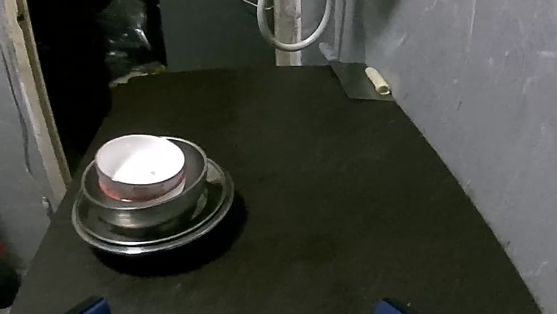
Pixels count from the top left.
To tow the white bowl at (139,167) toward the nearer side edge of the picture, do you pull it right? Format: JSON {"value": "no"}
To set a cup down as far from the steel bowl at (127,215) as possible, which side of the image should it go on, left or right? Format: JSON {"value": "right"}
